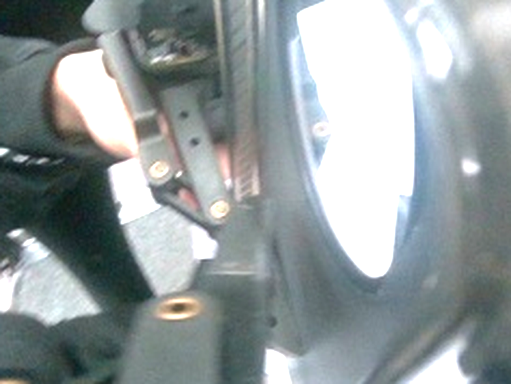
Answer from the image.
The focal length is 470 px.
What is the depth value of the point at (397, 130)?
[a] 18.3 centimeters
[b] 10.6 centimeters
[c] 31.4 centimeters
c
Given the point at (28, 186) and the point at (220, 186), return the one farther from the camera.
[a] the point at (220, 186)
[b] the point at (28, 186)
b
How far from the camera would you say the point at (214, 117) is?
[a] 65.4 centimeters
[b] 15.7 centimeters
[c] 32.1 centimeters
b
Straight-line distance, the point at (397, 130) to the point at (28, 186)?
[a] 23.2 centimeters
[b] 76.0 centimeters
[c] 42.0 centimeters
a
